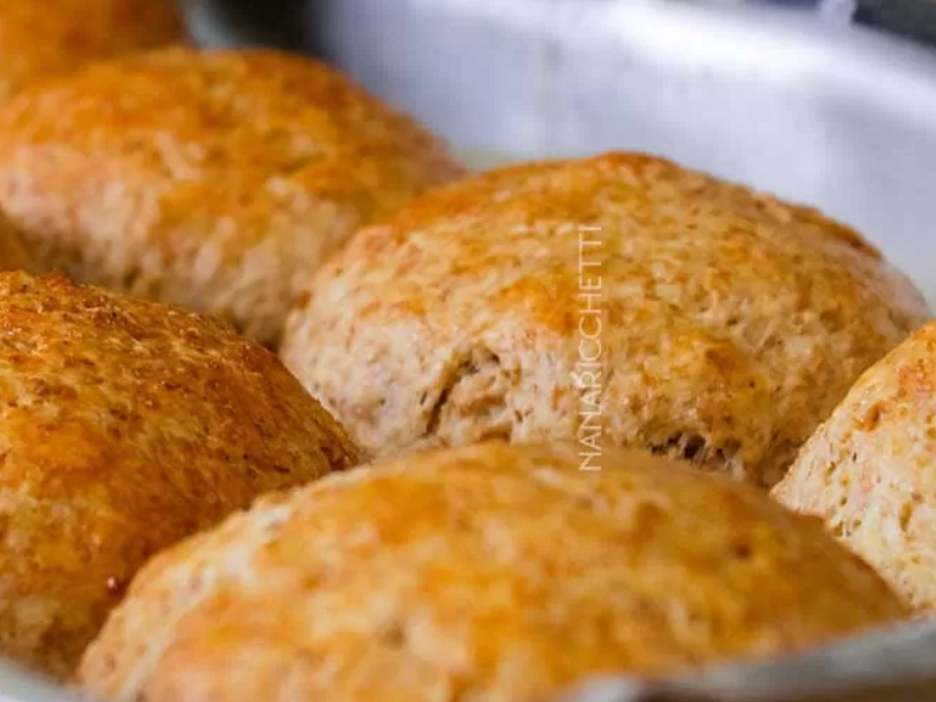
the baked bun at pixel (471, 592) distance from viewpoint: 12 inches
